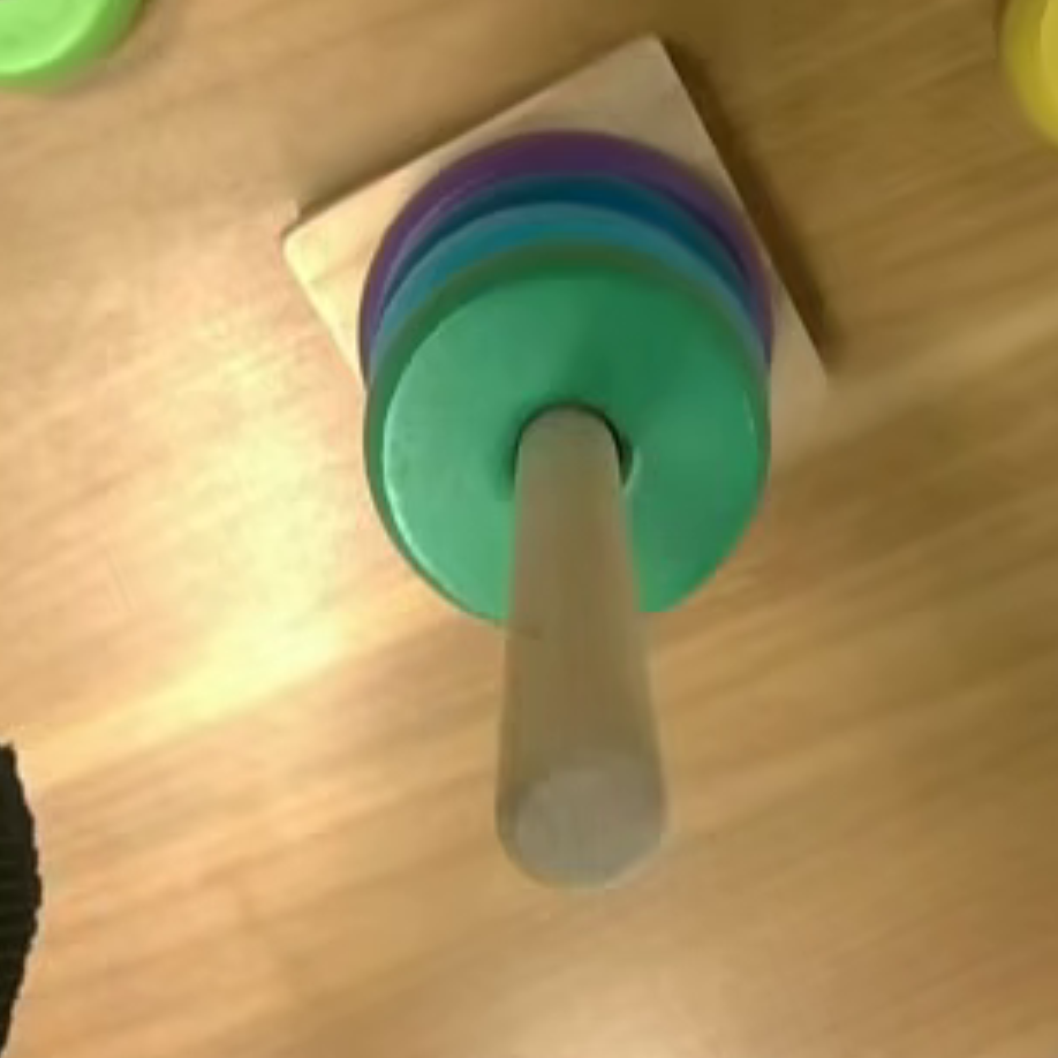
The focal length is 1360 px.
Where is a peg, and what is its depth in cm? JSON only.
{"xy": [582, 665], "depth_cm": 12.1}
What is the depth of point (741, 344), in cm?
19.4
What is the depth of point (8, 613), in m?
0.30
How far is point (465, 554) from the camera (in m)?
0.19
